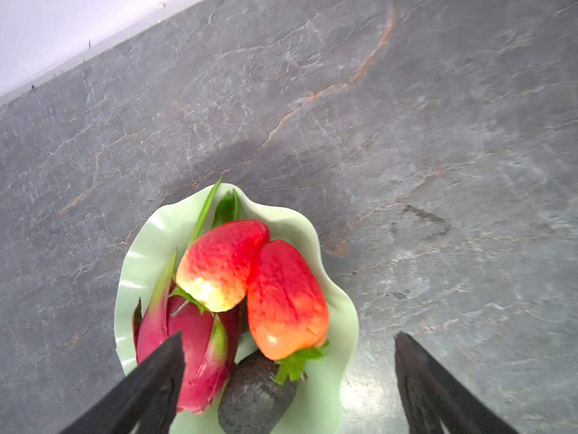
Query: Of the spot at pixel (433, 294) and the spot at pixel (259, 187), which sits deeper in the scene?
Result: the spot at pixel (259, 187)
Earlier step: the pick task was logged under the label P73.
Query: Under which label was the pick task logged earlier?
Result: P73
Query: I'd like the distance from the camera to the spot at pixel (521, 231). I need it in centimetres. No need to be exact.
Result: 20cm
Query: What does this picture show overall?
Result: A scalloped bowl of fruit, including red strawberry-like pieces, a pink dragon fruit and a dark, bumpy item, sits on a grey marbled surface with dark gripper fingers at the bottom edge.
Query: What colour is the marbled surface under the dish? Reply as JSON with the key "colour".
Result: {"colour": "grey"}
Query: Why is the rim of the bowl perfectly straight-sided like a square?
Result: It isn't square; the bowl's rim is wavy and rounded.
